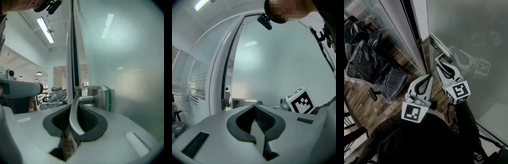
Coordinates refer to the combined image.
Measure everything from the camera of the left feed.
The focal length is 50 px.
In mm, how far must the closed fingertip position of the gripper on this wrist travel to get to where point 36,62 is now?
3094

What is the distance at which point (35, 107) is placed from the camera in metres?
1.699

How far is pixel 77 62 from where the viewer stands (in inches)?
11.25

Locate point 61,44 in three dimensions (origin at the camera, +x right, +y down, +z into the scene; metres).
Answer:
(-1.254, -2.368, 2.436)

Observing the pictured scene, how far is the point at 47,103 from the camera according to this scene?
1008 mm

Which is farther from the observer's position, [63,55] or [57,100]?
[63,55]

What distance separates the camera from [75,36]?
306 mm

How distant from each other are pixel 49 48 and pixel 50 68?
149.9 centimetres

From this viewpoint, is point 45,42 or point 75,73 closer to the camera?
point 75,73

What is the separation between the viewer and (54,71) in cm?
279.5

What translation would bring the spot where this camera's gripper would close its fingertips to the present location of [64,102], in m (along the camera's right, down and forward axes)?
(-0.472, 0.556, 1.195)

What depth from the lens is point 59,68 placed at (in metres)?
2.927

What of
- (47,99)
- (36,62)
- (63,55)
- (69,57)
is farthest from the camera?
(63,55)

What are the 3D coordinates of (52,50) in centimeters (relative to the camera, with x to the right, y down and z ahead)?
(-201.6, -223.6, 272.8)

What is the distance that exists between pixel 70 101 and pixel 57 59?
11.025 feet

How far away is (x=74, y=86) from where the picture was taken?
270 mm

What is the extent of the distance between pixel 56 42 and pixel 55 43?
154 mm

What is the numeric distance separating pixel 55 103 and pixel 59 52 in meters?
3.163

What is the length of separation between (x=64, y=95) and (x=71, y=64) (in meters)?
1.424

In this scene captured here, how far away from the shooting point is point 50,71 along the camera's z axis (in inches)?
107.71

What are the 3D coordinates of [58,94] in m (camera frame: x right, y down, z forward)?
(-0.770, 0.402, 1.468)

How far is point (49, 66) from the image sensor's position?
274.5 cm

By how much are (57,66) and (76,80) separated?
3045 millimetres

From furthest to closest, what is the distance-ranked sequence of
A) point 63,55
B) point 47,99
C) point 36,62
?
1. point 63,55
2. point 36,62
3. point 47,99

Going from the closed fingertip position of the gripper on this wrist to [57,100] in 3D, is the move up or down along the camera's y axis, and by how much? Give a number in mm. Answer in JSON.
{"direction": "down", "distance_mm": 425}
